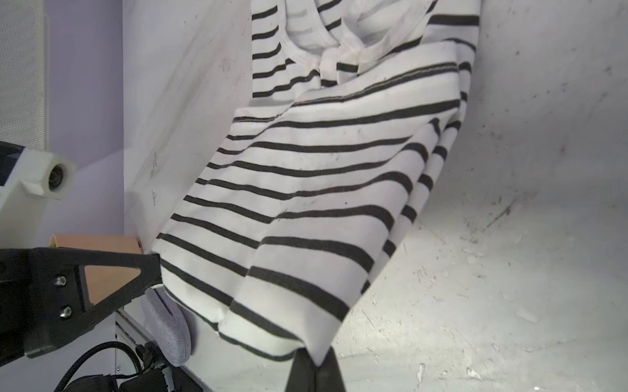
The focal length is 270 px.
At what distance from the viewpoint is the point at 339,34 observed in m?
0.214

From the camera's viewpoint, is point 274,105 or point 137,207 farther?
point 137,207

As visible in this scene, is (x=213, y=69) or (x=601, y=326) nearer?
(x=601, y=326)

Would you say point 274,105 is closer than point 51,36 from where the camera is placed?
Yes

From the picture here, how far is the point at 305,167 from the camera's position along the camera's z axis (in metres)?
0.201

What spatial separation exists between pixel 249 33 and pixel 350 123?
19.5 centimetres

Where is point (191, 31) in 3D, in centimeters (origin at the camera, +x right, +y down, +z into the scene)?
(-17.5, -22.0, 39.4)

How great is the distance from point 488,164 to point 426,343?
114mm

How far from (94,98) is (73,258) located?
21.50 inches

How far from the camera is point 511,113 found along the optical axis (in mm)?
153

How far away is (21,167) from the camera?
0.195 meters

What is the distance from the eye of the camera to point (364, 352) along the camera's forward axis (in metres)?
0.207

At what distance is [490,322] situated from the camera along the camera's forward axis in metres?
0.156

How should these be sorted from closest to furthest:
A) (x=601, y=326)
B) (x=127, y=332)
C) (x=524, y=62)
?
(x=601, y=326), (x=524, y=62), (x=127, y=332)

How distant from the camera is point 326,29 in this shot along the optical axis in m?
0.221

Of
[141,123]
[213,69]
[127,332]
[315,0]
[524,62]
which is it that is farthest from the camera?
[127,332]

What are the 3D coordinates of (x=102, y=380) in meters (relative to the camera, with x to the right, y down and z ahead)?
(-0.286, 0.234, 0.356)

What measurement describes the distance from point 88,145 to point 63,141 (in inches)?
1.57

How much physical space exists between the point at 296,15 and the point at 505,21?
16.0 cm

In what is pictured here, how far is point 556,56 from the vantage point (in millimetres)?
141

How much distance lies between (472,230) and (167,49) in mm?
502

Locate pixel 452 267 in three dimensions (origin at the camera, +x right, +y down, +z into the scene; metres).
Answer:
(0.087, 0.043, 0.169)

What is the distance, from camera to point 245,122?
277 mm
